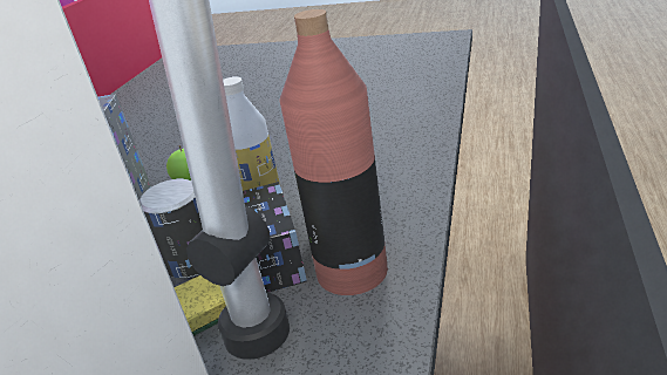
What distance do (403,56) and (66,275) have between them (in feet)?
3.538

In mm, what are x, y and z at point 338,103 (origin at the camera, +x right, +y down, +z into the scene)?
(5, -78, 515)

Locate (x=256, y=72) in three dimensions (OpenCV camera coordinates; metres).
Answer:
(-0.189, -0.284, 1.357)

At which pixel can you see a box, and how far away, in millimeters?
(283, 238), 626 millimeters

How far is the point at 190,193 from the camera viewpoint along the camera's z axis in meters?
0.666

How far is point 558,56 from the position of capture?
943mm

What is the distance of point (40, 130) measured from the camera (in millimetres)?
311

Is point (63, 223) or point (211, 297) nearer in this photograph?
point (63, 223)

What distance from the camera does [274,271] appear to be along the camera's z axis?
64.6cm

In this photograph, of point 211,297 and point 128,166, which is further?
point 128,166

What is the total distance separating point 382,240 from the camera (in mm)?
630

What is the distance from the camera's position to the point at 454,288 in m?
1.694

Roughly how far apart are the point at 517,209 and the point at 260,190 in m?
1.495

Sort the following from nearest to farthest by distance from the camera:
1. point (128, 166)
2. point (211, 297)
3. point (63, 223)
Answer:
point (63, 223) → point (211, 297) → point (128, 166)

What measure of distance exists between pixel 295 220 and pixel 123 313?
412mm

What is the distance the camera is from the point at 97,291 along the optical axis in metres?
0.362

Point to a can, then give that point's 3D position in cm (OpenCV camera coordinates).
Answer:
(172, 223), at (-19.1, 4.2, 65.6)

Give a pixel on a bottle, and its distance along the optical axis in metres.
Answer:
(334, 161), 0.542 metres

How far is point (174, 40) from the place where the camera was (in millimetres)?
400

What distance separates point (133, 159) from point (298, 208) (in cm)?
23.7
